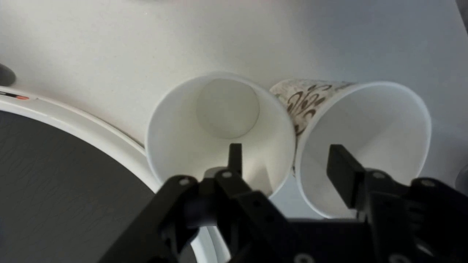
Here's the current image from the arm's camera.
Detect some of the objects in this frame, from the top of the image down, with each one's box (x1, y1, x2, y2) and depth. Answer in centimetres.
1. white paper cup: [146, 73, 295, 195], 23.9 cm
2. round white-rimmed black tray: [0, 87, 216, 263], 26.5 cm

